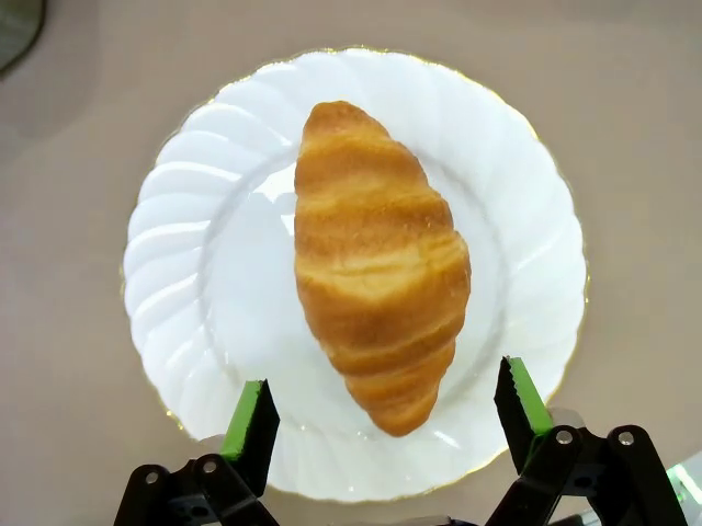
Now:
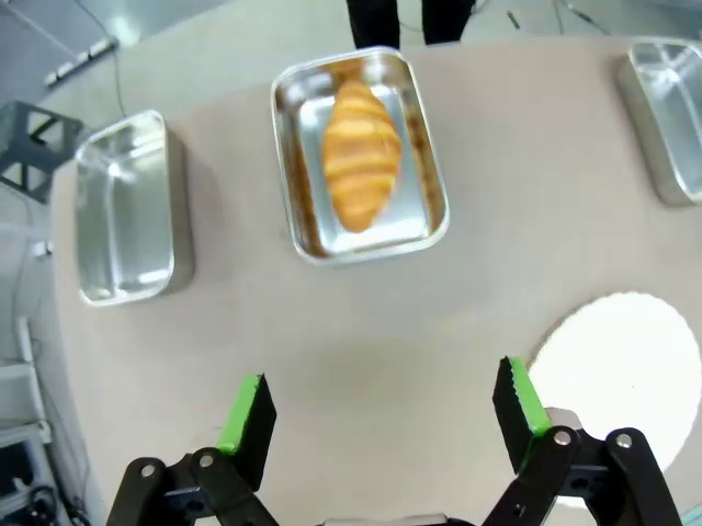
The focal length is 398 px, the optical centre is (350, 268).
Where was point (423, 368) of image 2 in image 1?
[25, 218]
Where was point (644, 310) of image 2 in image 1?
[401, 87]
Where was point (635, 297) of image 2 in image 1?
[371, 57]
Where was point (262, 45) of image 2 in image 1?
out of view
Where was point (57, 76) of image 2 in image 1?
out of view
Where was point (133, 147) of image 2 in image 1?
out of view
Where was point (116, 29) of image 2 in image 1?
out of view
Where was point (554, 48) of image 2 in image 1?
out of view
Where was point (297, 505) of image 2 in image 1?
out of view
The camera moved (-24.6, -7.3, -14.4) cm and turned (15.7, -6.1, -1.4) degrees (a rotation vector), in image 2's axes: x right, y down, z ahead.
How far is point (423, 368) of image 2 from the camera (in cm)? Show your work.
Match in image 1: (25, 218)
Lens distortion: too large to triangulate
Depth by eye ~ 35.2 cm
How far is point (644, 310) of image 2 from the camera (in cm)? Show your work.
Match in image 1: (401, 87)
Lens distortion: too large to triangulate
Depth by eye ~ 31.3 cm
